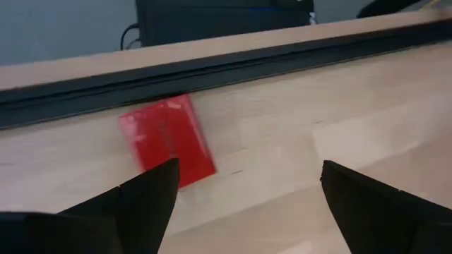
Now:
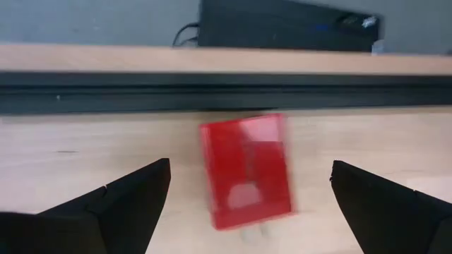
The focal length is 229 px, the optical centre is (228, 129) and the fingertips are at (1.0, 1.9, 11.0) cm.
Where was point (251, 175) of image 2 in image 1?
[171, 151]
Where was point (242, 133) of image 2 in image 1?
[157, 117]
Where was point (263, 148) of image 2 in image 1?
[177, 126]
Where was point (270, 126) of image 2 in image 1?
[179, 107]
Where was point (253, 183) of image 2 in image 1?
[175, 156]
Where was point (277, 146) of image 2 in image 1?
[187, 123]
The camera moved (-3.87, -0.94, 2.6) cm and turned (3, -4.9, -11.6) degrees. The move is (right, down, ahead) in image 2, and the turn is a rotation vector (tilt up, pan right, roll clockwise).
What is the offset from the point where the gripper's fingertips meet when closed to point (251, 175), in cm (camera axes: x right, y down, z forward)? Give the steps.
Same point in image 1: (171, 151)
Lens distortion: small
Without the rotation = (171, 151) rotated by (-3, 4.9, 11.6) degrees = (187, 153)
Parallax in x = 187 - 251 = -64 px
Pixels from centre = 187 - 228 = -41 px
Depth = (focal length × move right - pixels from centre × move ahead) / parallax = (229 × (-3.87) - (-41) × 2.6) / (-64) = (-886.23 - (-106.6)) / (-64) = -779.63 / (-64) = 12.2 cm
Right of the camera = (x - centre x) × depth / focal length = (251 - 228) × 12.2 / 229 = 1.2 cm
Down from the camera = (y - centre y) × depth / focal length = (175 - 129) × 12.2 / 229 = 2.5 cm
Offset = (right, down, depth) - fingertips = (1.2, 2.5, 12.2) - (1.0, 1.9, 11.0) = (0.2, 0.6, 1.2) cm
Between the fingers? maybe
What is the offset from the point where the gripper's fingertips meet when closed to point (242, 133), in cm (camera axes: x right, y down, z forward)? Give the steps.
Same point in image 1: (157, 117)
Lens distortion: small
Without the rotation = (157, 117) rotated by (-3, 4.9, 11.6) degrees = (181, 117)
Parallax in x = 181 - 242 = -61 px
Pixels from centre = 181 - 228 = -47 px
Depth = (focal length × move right - pixels from centre × move ahead) / parallax = (229 × (-3.87) - (-47) × 2.6) / (-61) = (-886.23 - (-122.2)) / (-61) = -764.03 / (-61) = 12.5 cm
Right of the camera = (x - centre x) × depth / focal length = (242 - 228) × 12.5 / 229 = 0.8 cm
Down from the camera = (y - centre y) × depth / focal length = (133 - 129) × 12.5 / 229 = 0.2 cm
Offset = (right, down, depth) - fingertips = (0.8, 0.2, 12.5) - (1.0, 1.9, 11.0) = (-0.2, -1.7, 1.5) cm
Between the fingers? no
